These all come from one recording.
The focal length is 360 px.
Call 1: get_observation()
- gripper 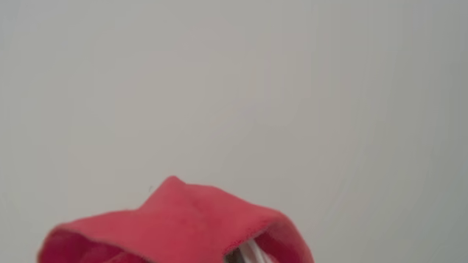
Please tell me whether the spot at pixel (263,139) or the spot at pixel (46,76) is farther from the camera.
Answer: spot at pixel (263,139)
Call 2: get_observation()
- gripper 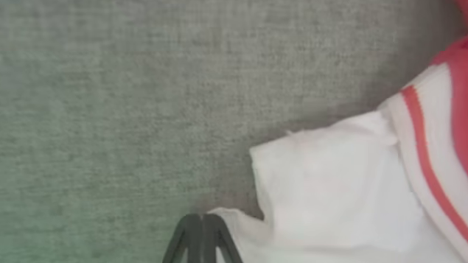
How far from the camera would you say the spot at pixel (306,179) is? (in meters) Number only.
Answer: 0.100
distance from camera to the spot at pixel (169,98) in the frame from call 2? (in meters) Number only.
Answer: 0.095
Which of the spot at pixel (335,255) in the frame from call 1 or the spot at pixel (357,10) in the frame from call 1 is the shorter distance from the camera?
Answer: spot at pixel (357,10) in the frame from call 1
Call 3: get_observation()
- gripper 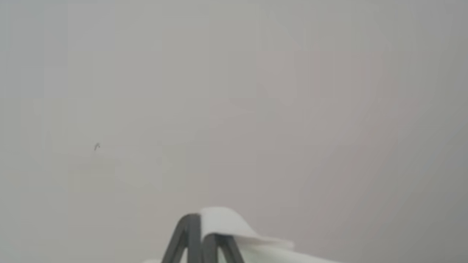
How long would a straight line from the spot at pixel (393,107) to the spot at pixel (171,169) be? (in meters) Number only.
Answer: 0.268
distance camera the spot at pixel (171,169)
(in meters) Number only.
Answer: 0.389
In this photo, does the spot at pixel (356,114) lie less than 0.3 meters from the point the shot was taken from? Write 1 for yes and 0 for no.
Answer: 0
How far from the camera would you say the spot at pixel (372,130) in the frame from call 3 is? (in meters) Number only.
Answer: 0.437
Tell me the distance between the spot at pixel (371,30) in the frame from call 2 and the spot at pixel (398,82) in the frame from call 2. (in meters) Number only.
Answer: 0.018
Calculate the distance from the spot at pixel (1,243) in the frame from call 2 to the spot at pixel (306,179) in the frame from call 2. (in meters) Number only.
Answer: 0.082
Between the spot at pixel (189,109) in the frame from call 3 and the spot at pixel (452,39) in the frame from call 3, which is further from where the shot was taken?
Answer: spot at pixel (452,39) in the frame from call 3
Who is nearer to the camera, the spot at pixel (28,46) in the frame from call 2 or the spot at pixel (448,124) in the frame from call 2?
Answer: spot at pixel (28,46) in the frame from call 2
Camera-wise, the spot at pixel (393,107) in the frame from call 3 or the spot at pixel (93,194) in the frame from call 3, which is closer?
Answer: spot at pixel (93,194) in the frame from call 3
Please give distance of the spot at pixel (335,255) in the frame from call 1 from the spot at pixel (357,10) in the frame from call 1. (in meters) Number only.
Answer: 0.326
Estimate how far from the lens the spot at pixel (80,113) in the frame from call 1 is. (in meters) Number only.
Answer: 0.401
